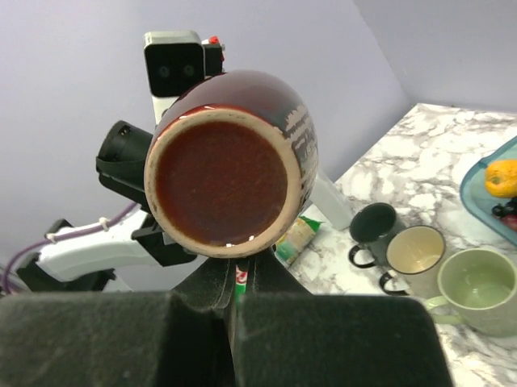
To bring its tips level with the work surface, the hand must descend 42.6 centimetres.
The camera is 50.1 centimetres above the work surface.
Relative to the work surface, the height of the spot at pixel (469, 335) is 0.0 centimetres.
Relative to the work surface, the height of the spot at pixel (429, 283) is 5.5 centimetres.
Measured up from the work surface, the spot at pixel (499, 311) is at 7.1 centimetres.
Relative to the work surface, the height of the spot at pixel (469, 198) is 8.2 centimetres.
